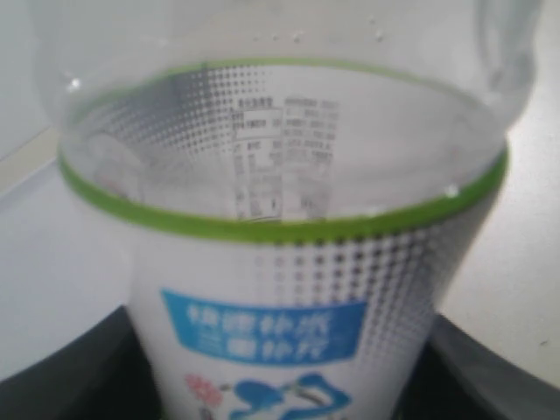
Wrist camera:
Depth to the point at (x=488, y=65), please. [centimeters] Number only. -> 39.5
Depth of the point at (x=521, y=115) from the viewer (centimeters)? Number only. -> 32.5
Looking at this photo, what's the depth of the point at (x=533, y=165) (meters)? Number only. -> 0.276
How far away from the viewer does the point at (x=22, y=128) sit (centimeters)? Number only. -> 48.0
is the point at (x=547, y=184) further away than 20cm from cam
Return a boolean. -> True
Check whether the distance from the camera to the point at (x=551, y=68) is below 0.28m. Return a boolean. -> False
